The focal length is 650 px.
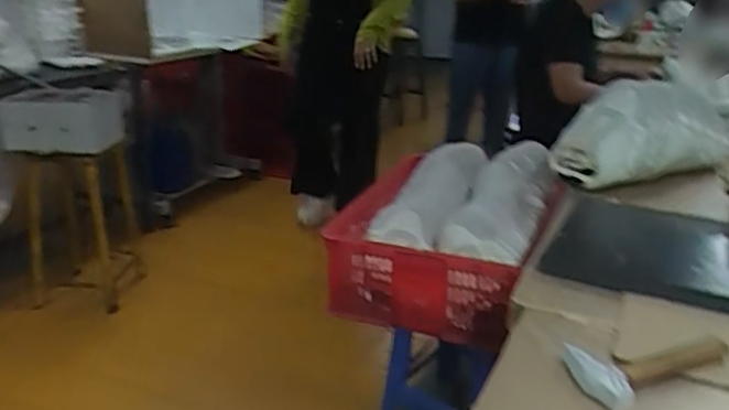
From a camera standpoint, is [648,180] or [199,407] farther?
[199,407]

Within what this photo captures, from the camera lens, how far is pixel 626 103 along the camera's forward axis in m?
1.234

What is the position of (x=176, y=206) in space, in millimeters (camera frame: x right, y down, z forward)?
(-802, 7, 2792)

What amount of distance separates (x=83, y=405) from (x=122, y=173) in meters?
0.905

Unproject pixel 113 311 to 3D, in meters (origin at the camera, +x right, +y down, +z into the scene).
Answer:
(-0.818, 0.347, 2.134)

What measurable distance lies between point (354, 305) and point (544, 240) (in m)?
0.414

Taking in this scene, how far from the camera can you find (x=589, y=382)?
66.4 centimetres

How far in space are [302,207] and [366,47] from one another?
94.1 centimetres

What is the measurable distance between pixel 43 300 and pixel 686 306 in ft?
6.385

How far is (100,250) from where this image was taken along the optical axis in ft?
7.901

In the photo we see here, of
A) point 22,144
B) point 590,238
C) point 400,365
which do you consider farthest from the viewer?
point 22,144

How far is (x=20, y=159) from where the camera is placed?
2.006 meters

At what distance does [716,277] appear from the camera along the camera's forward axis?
2.989ft

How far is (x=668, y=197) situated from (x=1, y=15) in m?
2.160

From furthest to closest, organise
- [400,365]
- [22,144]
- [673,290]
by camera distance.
[22,144]
[400,365]
[673,290]

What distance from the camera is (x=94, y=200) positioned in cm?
217.5

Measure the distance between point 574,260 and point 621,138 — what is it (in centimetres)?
39.3

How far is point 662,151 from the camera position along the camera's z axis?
1.219m

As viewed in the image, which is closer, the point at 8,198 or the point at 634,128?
the point at 634,128

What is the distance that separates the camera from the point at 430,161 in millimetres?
1695

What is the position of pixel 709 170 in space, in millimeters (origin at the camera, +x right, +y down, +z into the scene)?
(676, -68, 1279)

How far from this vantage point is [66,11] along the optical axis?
97.79 inches

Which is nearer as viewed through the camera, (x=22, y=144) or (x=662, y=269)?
(x=662, y=269)
